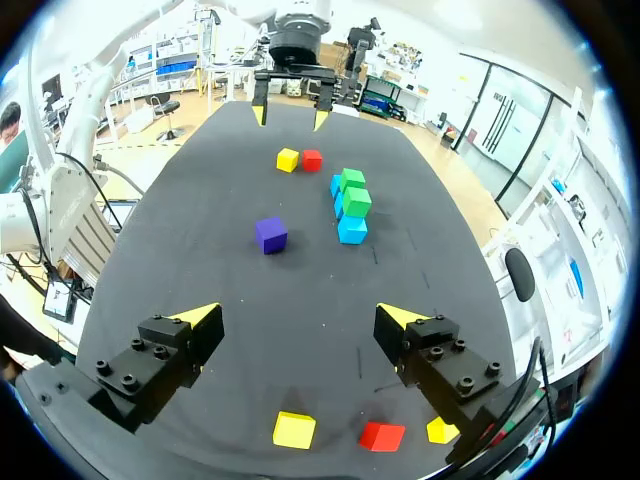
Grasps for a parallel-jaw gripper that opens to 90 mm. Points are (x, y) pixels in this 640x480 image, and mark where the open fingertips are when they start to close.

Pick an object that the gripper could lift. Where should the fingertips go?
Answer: [[272, 162], [298, 170]]

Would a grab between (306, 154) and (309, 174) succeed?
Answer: Yes

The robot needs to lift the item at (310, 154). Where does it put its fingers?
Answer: [[296, 156], [323, 174]]

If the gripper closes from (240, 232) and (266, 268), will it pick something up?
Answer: No

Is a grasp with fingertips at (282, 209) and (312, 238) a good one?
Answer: No

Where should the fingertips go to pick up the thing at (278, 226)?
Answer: [[250, 245], [289, 234]]

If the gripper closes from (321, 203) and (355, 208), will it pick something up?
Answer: No

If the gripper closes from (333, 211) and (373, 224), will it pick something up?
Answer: Yes

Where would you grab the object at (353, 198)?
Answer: [[335, 214], [370, 218]]

